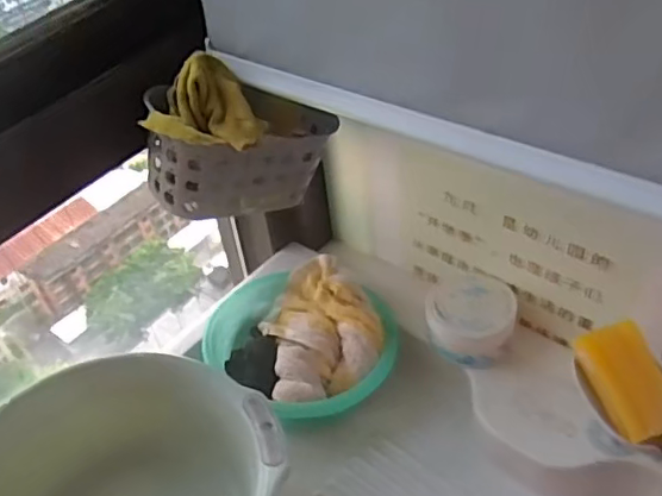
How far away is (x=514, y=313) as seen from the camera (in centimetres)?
77.2

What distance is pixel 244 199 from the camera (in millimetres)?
719

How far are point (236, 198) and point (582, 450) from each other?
1.424ft

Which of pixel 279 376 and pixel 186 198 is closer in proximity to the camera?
pixel 186 198

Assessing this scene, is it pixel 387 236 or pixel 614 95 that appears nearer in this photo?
pixel 614 95

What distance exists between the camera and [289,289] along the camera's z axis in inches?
34.55

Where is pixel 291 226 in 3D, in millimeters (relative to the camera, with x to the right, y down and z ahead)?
(-55, -28, 931)

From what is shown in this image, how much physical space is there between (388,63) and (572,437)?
430 millimetres

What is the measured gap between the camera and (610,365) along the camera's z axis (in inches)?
26.19

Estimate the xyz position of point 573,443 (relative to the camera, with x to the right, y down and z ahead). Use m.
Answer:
(0.247, 0.202, 0.729)

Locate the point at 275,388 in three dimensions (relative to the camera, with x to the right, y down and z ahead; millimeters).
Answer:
(-63, 159, 776)

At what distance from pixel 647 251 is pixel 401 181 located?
277mm

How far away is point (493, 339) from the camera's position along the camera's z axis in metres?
0.77

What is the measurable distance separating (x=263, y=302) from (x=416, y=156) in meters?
0.27

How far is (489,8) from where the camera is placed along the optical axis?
53.8cm

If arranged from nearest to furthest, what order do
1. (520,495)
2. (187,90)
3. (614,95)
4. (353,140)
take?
(614,95)
(187,90)
(520,495)
(353,140)

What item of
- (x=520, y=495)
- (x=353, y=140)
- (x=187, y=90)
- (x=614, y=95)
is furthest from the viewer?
(x=353, y=140)

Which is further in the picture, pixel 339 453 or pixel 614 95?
pixel 339 453

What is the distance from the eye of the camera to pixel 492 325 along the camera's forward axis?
0.76 meters

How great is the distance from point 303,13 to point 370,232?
38.3cm

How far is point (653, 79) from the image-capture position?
0.48m

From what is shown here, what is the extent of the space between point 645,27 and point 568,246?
0.28 metres

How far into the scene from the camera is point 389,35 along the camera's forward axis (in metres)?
0.58
